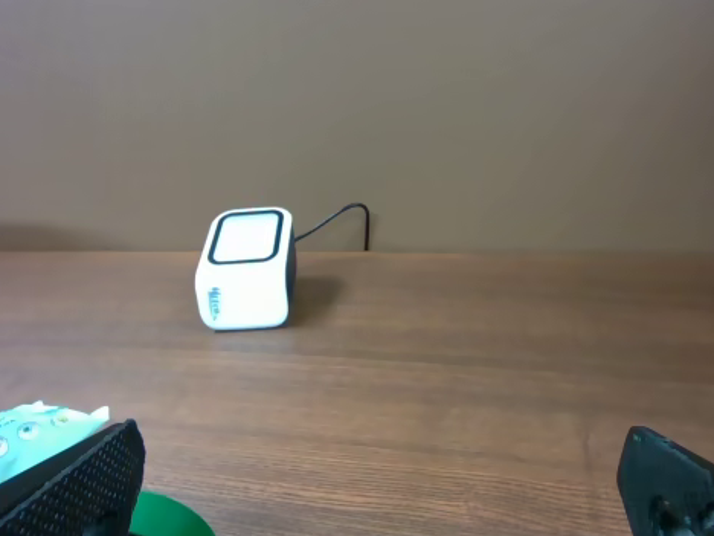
The distance between the lens and the surface at (113, 332) is 52.3 centimeters.
The estimated depth of the surface at (586, 498) from the camera is 28.9 centimeters.
From the camera's viewpoint, the closer of the surface at (292, 489) and the surface at (347, 188) is the surface at (292, 489).
Between the surface at (424, 158) and the surface at (48, 154), the object deeper in the scene is the surface at (48, 154).
From the viewpoint of this photo, the surface at (522, 174) is 56.6 centimeters away.
